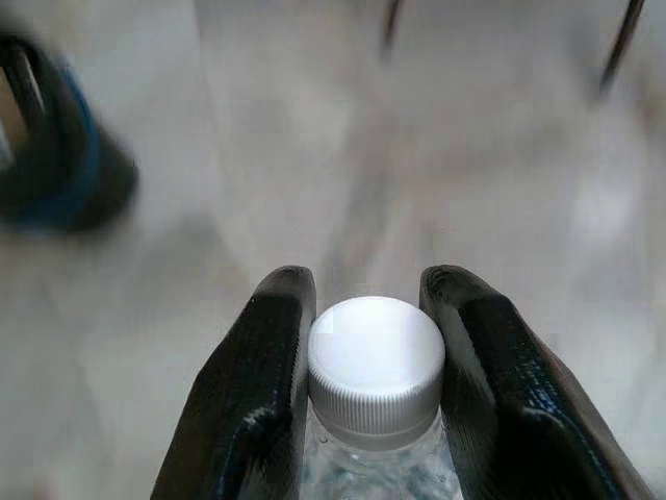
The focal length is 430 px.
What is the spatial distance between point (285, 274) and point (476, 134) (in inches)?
32.21

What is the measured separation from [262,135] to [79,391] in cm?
60.4

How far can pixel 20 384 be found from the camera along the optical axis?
802 mm

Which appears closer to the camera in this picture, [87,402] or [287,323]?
[287,323]

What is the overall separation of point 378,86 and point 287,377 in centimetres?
89.3

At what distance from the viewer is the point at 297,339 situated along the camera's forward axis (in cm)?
6.9

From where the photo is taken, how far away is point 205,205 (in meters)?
0.844

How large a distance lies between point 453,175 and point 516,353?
2.567 feet

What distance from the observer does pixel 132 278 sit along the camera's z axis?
0.823m

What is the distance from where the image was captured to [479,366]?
0.064 m

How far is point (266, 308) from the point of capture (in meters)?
0.075

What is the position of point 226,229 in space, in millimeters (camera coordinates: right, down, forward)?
(-217, -35, 820)

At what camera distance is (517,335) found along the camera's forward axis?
0.066 metres

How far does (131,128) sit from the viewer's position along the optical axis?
931mm

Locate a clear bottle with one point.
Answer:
[377, 369]

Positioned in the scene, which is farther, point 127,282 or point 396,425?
point 127,282

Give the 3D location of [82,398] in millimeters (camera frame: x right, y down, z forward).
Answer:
(-475, 280, 780)
